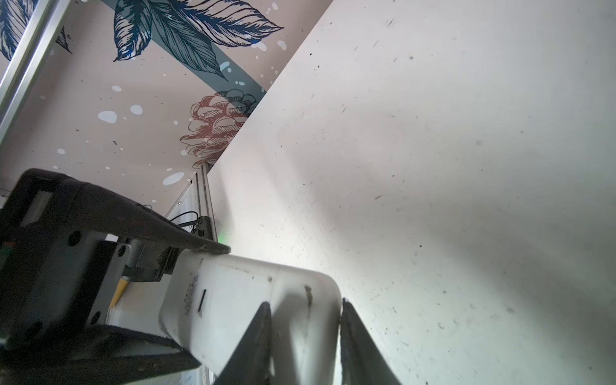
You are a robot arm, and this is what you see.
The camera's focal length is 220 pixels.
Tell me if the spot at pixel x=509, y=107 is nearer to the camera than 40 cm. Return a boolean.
True
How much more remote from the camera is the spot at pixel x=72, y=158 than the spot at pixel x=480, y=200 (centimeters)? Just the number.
33.4
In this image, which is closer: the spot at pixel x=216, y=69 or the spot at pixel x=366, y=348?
spot at pixel x=366, y=348
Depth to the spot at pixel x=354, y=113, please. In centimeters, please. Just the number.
32.7
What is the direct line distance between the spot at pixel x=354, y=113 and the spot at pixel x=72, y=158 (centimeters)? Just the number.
67.1
